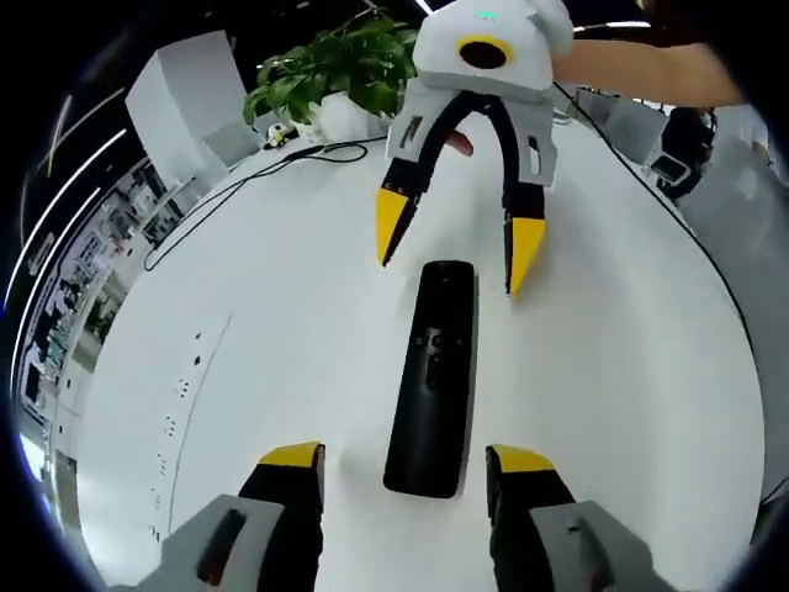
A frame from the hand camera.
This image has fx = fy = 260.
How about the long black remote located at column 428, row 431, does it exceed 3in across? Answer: no
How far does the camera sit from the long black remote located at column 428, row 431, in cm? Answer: 13.0
